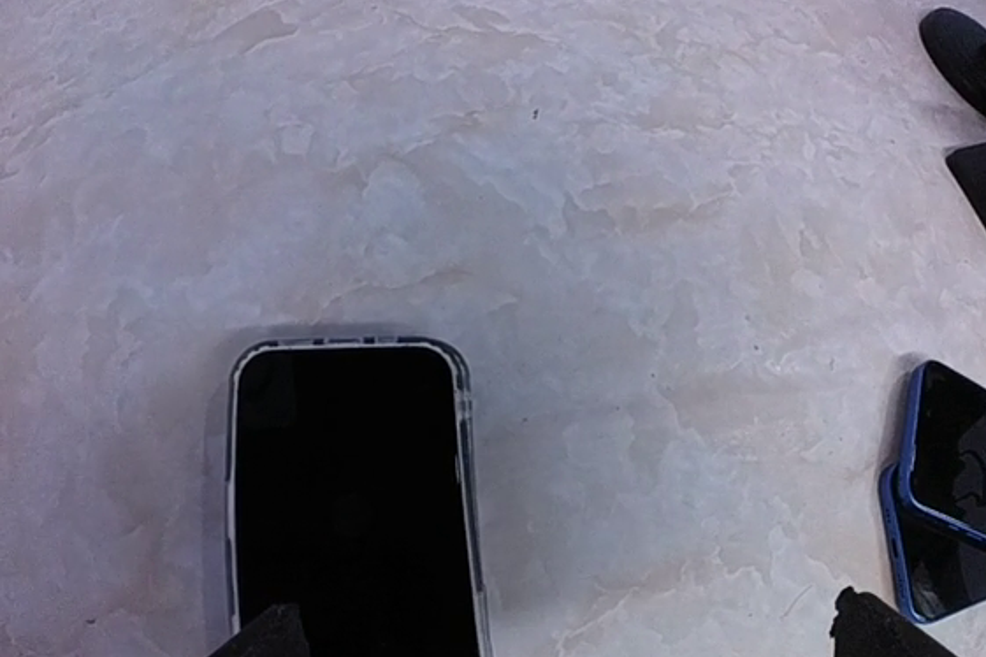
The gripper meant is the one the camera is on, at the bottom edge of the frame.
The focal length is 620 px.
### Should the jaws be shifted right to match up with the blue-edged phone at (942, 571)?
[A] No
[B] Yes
B

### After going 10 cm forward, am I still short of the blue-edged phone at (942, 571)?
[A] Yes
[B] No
B

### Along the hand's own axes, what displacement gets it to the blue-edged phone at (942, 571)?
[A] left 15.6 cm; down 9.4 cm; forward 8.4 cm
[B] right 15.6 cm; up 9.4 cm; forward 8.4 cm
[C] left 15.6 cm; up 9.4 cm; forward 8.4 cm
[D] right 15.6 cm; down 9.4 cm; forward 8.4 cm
D

